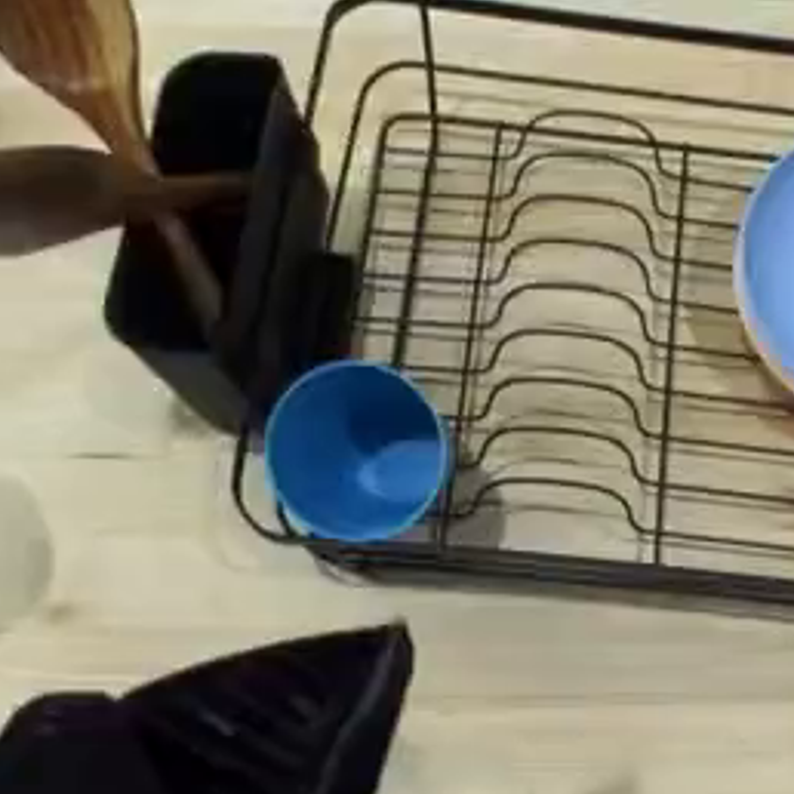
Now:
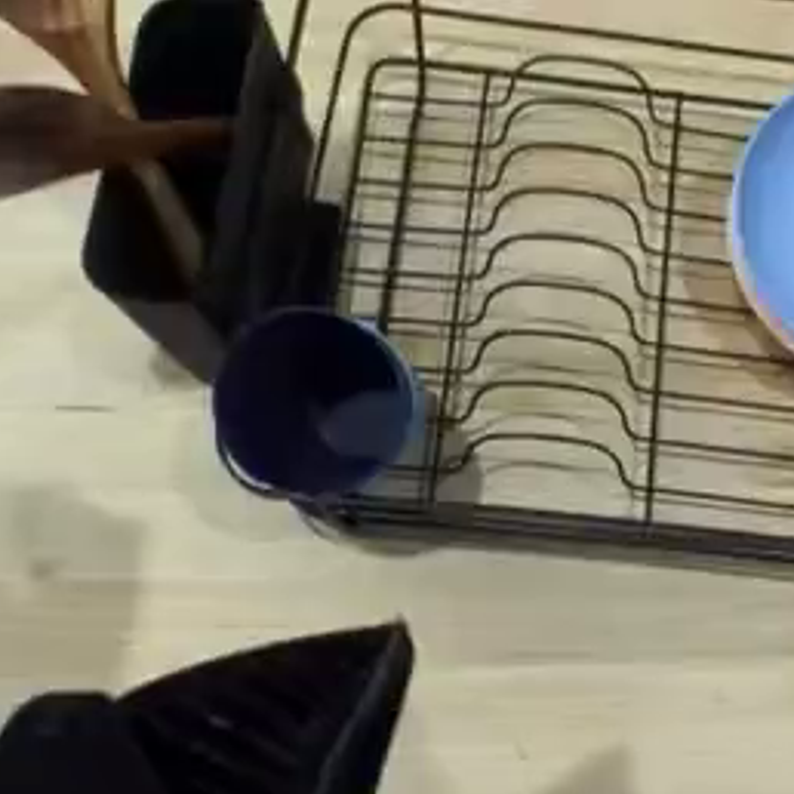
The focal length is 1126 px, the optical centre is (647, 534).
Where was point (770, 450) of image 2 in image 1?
[778, 494]
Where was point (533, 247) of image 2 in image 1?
[544, 296]
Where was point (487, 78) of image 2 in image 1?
[499, 132]
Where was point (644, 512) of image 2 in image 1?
[654, 556]
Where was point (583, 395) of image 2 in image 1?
[592, 440]
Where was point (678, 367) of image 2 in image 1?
[686, 413]
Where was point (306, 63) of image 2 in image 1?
[322, 119]
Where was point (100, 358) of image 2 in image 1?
[116, 407]
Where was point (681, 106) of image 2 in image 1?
[688, 157]
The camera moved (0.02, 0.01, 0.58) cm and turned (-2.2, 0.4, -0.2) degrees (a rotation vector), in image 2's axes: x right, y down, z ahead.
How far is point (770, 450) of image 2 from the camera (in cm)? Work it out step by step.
Match in image 1: (778, 494)
Lens distortion: small
With the camera's turn undone = (778, 494) rotated by (2.2, -0.4, 0.2) degrees = (771, 451)
Shift in x = 771 − 770 = 1 px, too small to triangulate
Estimated depth ≈ 60.2 cm
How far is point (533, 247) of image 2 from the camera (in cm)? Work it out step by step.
Match in image 1: (544, 296)
Lens distortion: small
With the camera's turn undone = (544, 296) rotated by (2.2, -0.4, 0.2) degrees = (536, 250)
Shift in x = 536 − 533 = 3 px, too small to triangulate
Estimated depth ≈ 62.1 cm
